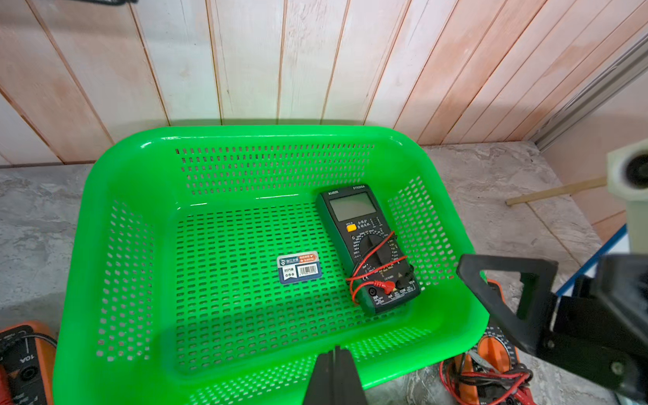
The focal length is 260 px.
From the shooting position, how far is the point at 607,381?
5.26 inches

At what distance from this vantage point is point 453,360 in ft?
1.006

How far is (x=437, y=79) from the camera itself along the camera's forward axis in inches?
15.91

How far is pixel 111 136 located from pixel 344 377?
40.9cm

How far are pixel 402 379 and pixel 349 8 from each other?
403mm

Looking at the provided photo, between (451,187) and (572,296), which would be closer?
(572,296)

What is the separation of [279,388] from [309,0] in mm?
346

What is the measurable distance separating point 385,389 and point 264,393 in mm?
161

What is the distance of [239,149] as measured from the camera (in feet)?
1.020

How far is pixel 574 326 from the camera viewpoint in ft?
0.533

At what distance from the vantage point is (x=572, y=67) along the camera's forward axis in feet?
1.492

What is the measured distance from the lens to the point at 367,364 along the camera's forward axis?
22.0 centimetres

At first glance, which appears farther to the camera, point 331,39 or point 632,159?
point 331,39

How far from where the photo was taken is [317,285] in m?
0.331

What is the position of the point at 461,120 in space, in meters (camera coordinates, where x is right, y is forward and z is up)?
(0.266, 0.497, 0.147)

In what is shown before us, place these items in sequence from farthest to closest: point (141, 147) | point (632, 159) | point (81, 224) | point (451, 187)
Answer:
point (451, 187) → point (141, 147) → point (81, 224) → point (632, 159)

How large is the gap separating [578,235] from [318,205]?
520 mm

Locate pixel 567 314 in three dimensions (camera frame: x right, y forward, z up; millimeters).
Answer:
(167, 168, -71)

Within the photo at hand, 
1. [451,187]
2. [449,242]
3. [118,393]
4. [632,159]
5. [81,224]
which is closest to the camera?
[632,159]

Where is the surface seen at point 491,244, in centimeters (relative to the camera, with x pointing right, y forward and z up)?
(28.5, 42.9, -6.8)

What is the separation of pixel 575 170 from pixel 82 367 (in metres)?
0.833

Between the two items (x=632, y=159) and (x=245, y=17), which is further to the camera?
(x=245, y=17)

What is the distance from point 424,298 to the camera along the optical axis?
0.316 m
